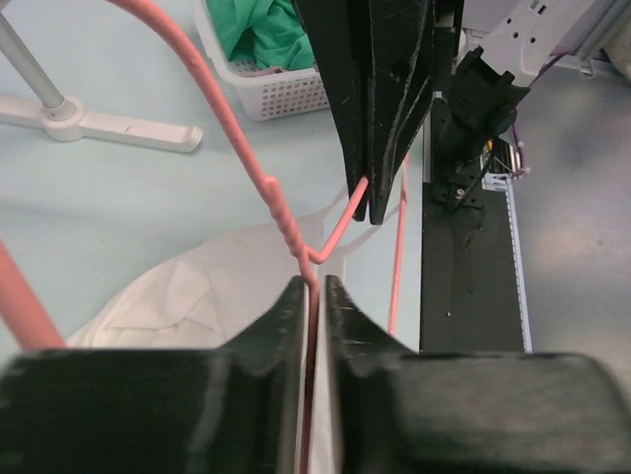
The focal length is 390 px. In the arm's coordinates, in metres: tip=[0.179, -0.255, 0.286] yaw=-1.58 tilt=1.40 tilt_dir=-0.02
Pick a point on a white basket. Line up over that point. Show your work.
White basket: at (292, 93)
Where the gripper would land: (295, 393)
Offset right in the image ≈ -0.016 m
Offset up in the image ≈ 0.364 m
Image right, in the arm's axes = (cos(yaw), sin(yaw)) = (cos(-1.58), sin(-1.58)) = (-0.009, -1.000)
Image up, in the arm's axes = (-sin(yaw), cos(yaw)) = (1.000, -0.009)
Move = offset right × image right + offset up × image up = -0.016 × (-0.009, -1.000) + 0.364 × (1.000, -0.009) = (0.364, 0.013) m
Goal = tip + move = (0.179, -0.255) + (0.364, 0.013) = (0.543, -0.242) m
Length of the move = √(0.364² + 0.013²) = 0.364 m
Lined up already (within 0.02 m)? 0.364 ≥ 0.02, so no
